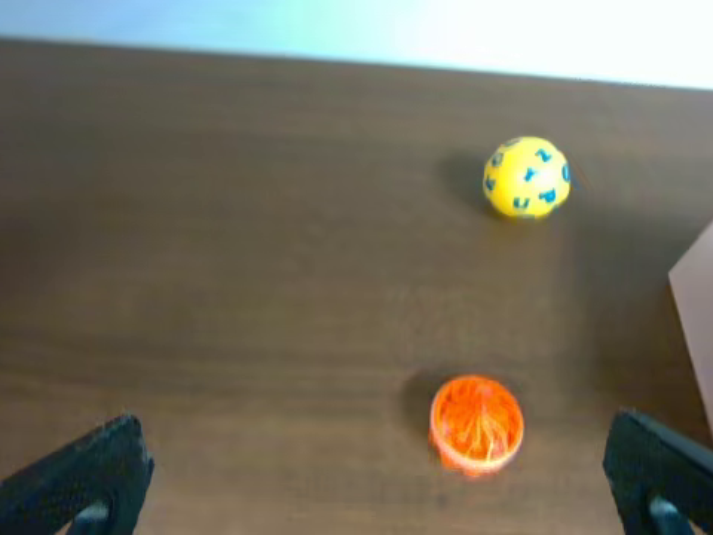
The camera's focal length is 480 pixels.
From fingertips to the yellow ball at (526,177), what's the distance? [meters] 0.302 m
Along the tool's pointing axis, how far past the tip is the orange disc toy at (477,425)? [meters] 0.129 m
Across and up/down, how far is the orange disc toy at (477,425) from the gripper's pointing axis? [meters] 0.053 m to the right; 0.121 m down
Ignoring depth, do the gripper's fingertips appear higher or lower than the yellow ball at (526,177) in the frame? lower
